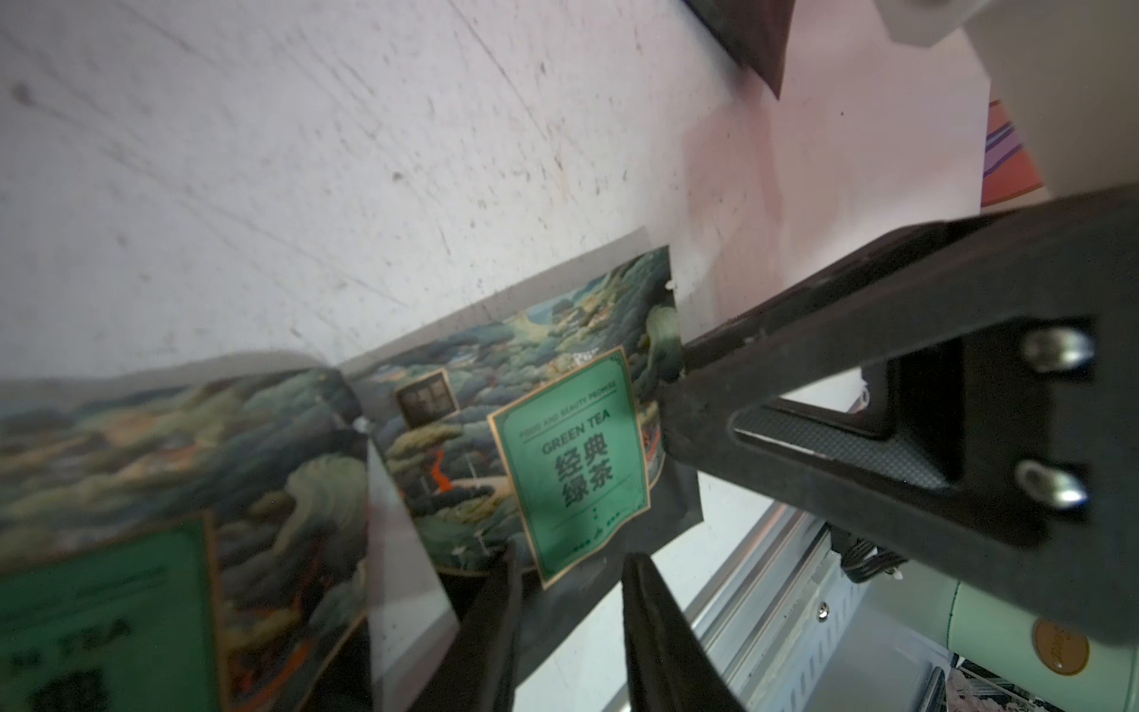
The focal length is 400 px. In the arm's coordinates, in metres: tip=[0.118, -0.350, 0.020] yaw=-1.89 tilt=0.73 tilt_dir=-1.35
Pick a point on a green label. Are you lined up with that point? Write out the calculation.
Green label: pixel (573, 481)
Spot straight below the gripper: (552, 557)
Error right in the image ≈ 0.005 m
Error up in the image ≈ 0.019 m
Image right, in the arm's axes = (cos(yaw), sin(yaw)) = (cos(-1.89), sin(-1.89)) = (-0.314, -0.949)
Image up, in the arm's axes = (-sin(yaw), cos(yaw)) = (0.949, -0.314)
Move = error right × image right + error up × image up = 0.005 × (-0.314, -0.949) + 0.019 × (0.949, -0.314) = (0.016, -0.011) m
New position = tip + move = (0.118, -0.350) + (0.016, -0.011) = (0.134, -0.361) m
Length of the move = √(0.016² + (-0.011)²) = 0.019 m
Lined up (within 0.02 m)? 0.019 < 0.02, so yes
